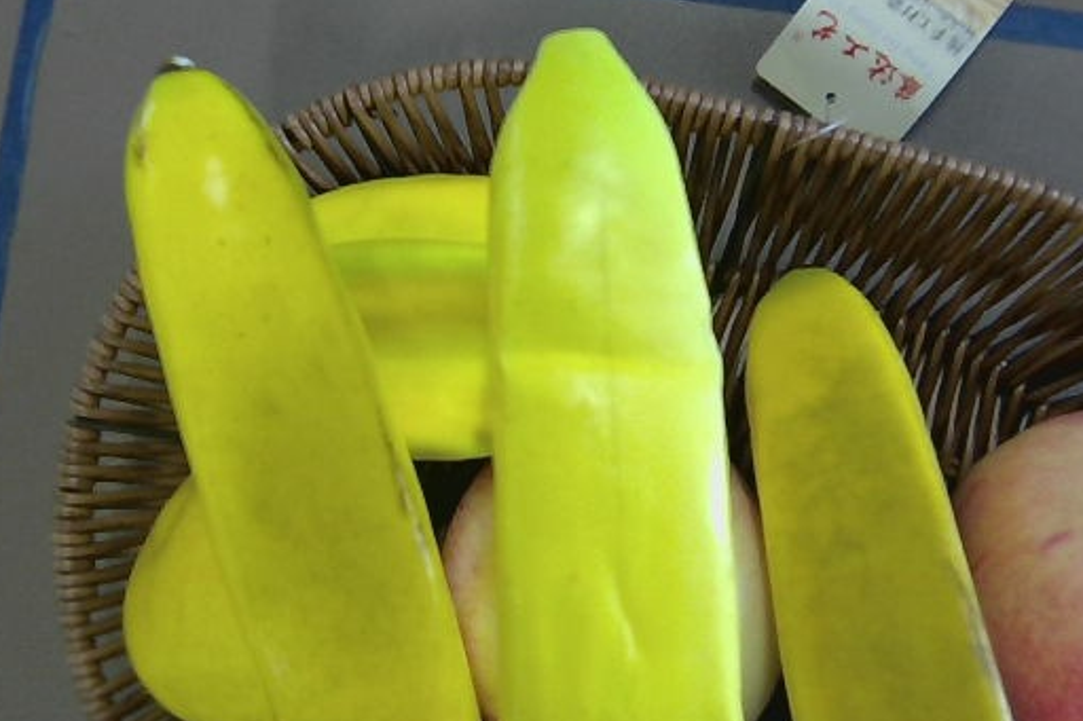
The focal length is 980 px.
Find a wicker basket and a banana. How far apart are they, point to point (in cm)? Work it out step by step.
Wicker basket: at (1031, 307), depth: about 24.2 cm
Banana: at (900, 713), depth: about 17.4 cm
Difference in the image plane: about 9.2 cm
Depth difference = 24.2 - 17.4 = 6.8 cm
Straight-line distance = sqrt(difference in the image plane^2 + depth difference^2) = sqrt(9.2^2 + 6.8^2) = 11.4 cm
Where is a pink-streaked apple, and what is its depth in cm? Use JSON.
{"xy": [468, 548], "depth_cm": 19.1}
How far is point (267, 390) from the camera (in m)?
0.173
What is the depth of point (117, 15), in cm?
29.5
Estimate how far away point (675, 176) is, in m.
0.133
